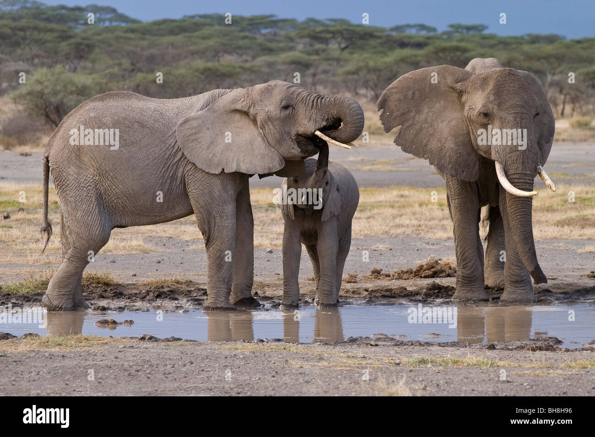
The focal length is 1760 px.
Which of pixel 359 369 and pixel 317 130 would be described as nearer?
pixel 359 369

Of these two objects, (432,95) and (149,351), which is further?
(432,95)

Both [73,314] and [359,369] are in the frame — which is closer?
[359,369]

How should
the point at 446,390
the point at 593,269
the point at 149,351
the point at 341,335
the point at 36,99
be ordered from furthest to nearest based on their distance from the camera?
the point at 36,99, the point at 593,269, the point at 341,335, the point at 149,351, the point at 446,390

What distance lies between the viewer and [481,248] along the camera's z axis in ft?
65.3

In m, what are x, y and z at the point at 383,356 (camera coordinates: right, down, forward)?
(0.62, 1.00, 12.74)

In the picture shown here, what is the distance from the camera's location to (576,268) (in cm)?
2291

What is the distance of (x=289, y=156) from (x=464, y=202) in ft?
9.91

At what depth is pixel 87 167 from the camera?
676 inches

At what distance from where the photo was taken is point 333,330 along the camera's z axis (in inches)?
619

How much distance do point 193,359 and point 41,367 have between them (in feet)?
3.59

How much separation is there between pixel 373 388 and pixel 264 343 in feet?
11.3

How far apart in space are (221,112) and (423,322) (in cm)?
284

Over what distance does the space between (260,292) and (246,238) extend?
7.64 ft

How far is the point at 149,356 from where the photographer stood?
41.1 feet

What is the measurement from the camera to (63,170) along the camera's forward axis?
17219 millimetres

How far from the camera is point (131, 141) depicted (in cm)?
1714

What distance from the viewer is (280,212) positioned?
33.3 meters

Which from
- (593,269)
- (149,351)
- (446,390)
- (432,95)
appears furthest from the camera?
(593,269)

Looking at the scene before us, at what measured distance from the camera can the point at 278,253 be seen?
84.2 feet

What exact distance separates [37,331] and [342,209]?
182 inches

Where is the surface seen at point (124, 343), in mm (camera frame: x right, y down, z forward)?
(-1361, 983, 13859)

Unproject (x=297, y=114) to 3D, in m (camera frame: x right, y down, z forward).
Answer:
(0.00, -0.96, 16.22)
